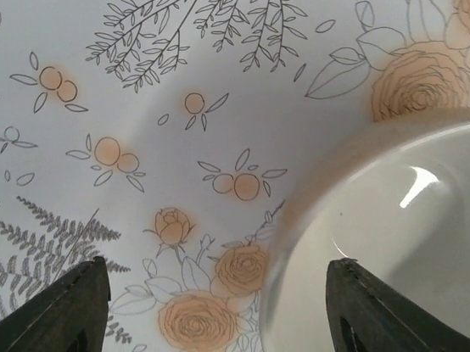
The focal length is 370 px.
1. Left or right of the claw is the plain white bowl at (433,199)? Answer in a sentence.
Measured against the claw, the plain white bowl lies right.
2. Still short of the plain white bowl after the jaws advance 110 millimetres straight ahead? Return a boolean.
False
